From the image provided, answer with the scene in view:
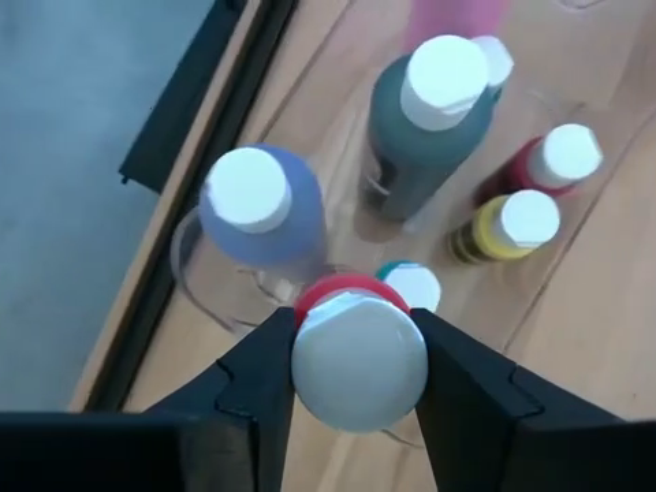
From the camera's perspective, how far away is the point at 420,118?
6.49 inches

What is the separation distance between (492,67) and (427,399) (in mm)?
183

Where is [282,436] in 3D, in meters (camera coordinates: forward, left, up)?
(0.084, 0.009, -0.036)

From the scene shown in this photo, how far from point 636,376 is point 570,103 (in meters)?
0.191

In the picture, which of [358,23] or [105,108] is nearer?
[358,23]

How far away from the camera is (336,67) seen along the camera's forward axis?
327 millimetres

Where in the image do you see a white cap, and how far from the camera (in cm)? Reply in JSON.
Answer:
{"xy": [360, 366], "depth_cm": 8.4}

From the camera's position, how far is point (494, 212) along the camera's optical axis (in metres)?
0.234

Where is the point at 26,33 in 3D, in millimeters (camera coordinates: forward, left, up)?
(1245, 880, 620)

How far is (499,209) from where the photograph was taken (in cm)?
21.8

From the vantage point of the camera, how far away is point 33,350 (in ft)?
3.745

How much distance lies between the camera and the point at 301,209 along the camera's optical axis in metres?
0.174

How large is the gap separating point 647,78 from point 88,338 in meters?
1.247

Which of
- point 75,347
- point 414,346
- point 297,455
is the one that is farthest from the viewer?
point 75,347

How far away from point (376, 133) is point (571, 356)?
21.7cm

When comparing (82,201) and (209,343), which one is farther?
(82,201)

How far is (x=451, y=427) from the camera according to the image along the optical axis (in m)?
0.079

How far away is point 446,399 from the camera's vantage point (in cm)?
8.1
